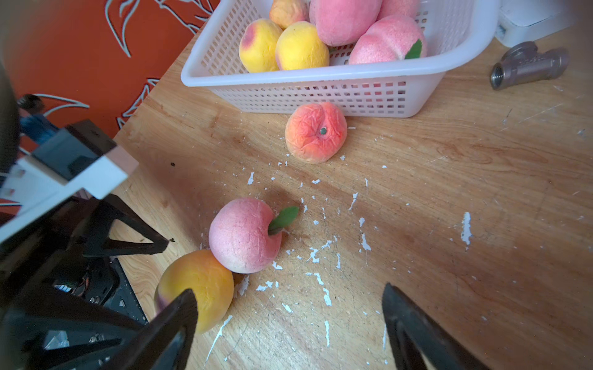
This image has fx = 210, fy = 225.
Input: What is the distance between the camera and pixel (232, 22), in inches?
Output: around 14.1 in
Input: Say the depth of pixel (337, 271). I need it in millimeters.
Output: around 216 mm
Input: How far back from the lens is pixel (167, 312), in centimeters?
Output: around 7.9 cm
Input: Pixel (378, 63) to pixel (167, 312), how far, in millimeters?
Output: around 201 mm
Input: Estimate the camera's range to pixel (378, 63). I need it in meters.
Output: around 0.168 m
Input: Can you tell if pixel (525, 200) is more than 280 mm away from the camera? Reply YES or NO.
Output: NO
